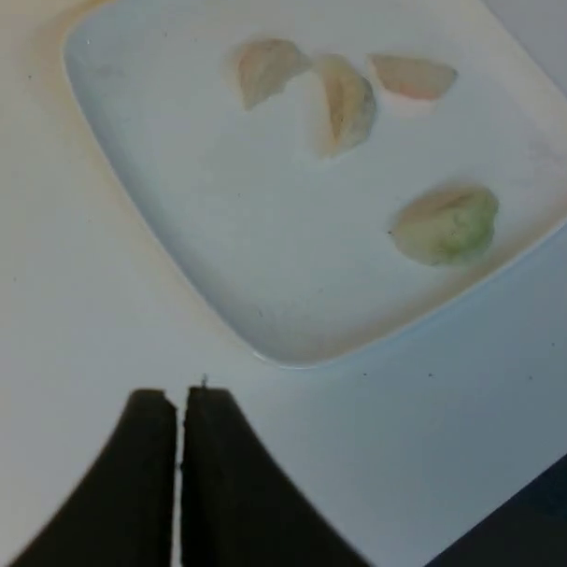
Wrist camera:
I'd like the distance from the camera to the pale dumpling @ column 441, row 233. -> 16.8 inches
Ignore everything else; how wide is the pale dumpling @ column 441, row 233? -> 2.0 inches
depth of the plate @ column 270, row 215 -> 17.4 inches
